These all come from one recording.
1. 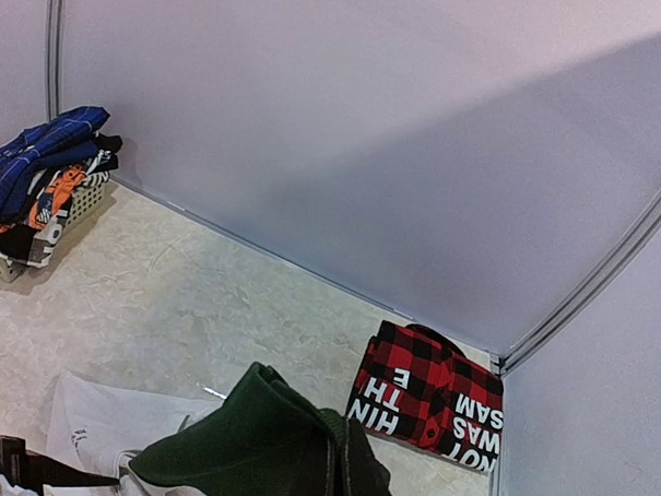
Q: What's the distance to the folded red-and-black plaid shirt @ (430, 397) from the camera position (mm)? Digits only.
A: 561
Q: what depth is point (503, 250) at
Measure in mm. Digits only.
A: 602
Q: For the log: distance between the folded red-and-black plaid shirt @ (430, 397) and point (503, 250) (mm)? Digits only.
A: 278
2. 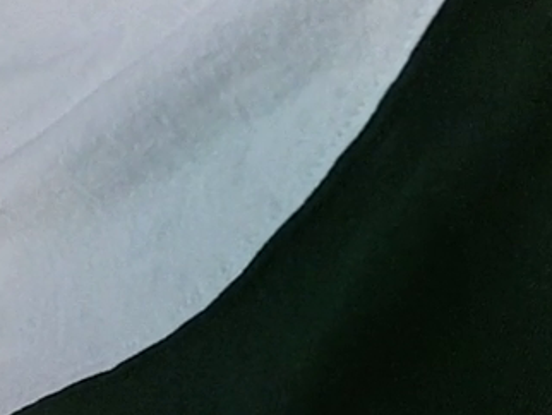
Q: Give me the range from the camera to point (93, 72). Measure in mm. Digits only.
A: 160
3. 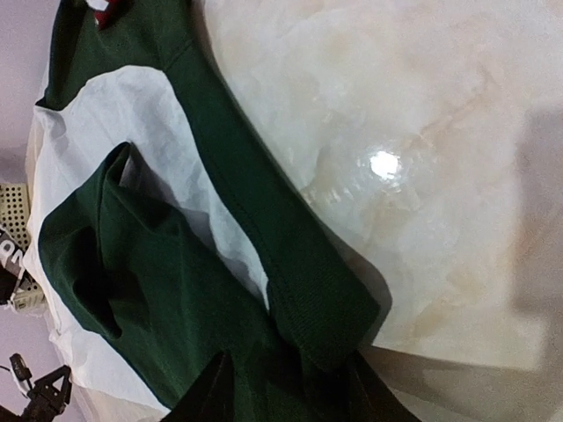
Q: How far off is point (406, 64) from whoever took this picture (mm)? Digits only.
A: 74
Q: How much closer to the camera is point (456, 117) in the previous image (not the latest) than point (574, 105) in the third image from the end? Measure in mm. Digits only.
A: 328
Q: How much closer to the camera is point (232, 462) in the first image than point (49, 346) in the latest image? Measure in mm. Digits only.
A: 501
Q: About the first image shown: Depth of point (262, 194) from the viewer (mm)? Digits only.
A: 668
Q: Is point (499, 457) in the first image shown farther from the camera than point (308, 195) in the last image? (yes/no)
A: Yes.
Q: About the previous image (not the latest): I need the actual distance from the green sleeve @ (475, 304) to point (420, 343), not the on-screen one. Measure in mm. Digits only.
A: 14
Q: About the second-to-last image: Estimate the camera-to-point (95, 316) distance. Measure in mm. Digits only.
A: 164
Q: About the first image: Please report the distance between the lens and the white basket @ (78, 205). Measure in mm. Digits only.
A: 570
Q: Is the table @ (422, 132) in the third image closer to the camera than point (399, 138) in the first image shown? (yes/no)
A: Yes.
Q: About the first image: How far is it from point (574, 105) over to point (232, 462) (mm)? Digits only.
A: 572
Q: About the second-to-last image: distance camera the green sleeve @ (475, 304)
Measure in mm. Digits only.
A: 101
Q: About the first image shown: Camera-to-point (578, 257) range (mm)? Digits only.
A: 566
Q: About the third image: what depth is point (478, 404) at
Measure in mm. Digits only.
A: 67
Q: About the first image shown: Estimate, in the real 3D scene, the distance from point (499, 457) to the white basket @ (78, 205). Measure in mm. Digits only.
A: 896
